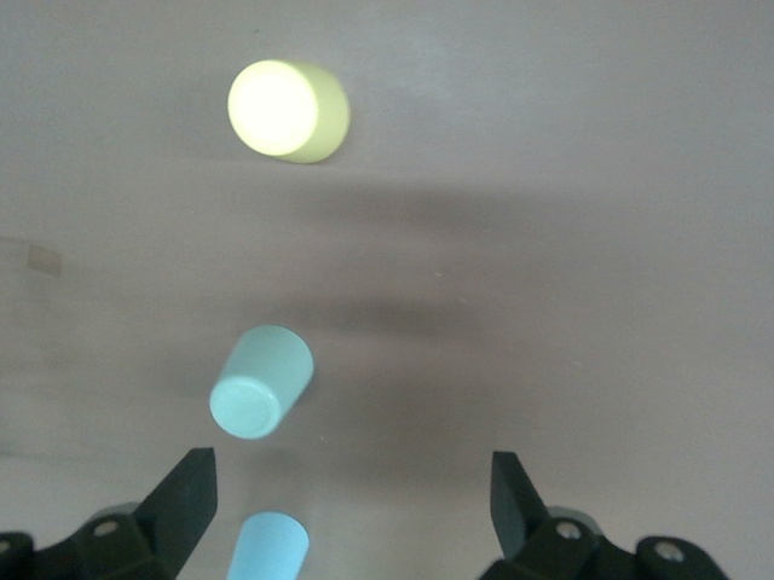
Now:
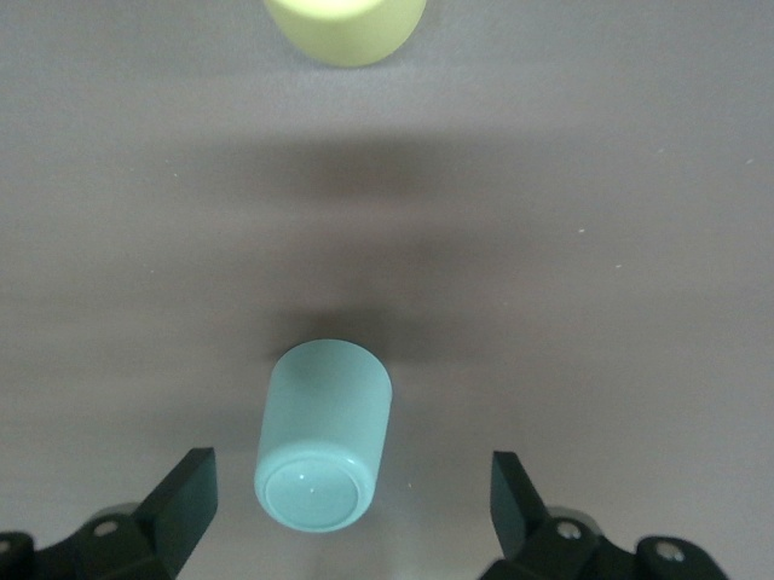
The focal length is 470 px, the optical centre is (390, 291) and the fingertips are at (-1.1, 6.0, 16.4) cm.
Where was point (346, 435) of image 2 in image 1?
[273, 382]
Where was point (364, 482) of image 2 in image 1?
[275, 409]
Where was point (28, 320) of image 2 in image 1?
[79, 292]
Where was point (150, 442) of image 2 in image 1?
[143, 382]
